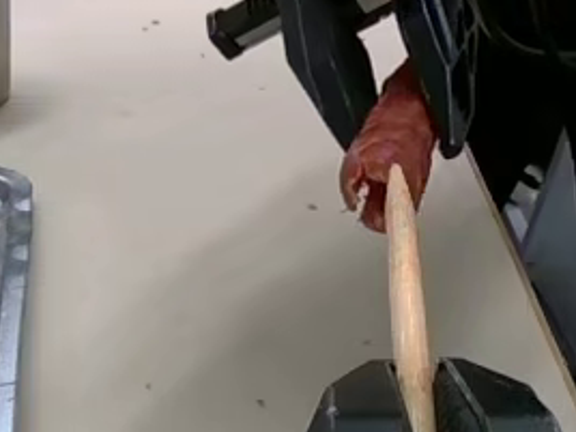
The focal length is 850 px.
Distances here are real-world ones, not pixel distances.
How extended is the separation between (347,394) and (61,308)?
0.824 ft

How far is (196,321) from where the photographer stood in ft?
1.035

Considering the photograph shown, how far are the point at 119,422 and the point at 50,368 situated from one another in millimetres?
35

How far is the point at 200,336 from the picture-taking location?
308 millimetres

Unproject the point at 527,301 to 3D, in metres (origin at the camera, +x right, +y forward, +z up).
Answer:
(0.099, 0.346, -0.036)

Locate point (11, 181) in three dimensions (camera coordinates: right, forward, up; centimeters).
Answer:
(-11.4, 36.4, 1.3)

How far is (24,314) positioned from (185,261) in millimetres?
69

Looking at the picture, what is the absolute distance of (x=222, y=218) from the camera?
383mm

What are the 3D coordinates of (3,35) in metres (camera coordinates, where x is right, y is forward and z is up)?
(-0.141, 0.447, 0.088)

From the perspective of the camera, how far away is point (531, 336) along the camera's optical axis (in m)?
0.324

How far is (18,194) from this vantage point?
35.9cm

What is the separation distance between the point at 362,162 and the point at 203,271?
0.610 ft

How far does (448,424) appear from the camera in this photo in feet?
0.276

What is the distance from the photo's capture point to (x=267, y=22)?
29.3cm

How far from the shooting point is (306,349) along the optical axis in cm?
30.8

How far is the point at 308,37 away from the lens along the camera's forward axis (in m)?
0.227
